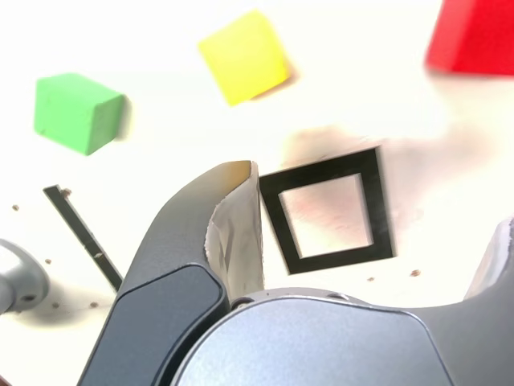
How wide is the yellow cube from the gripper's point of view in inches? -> About 1.6 inches.
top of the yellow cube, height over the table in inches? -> About 1.6 inches.
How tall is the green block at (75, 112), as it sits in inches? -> About 1.6 inches.
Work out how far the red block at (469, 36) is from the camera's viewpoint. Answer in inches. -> About 6.1 inches.
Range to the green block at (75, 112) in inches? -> About 7.8 inches.
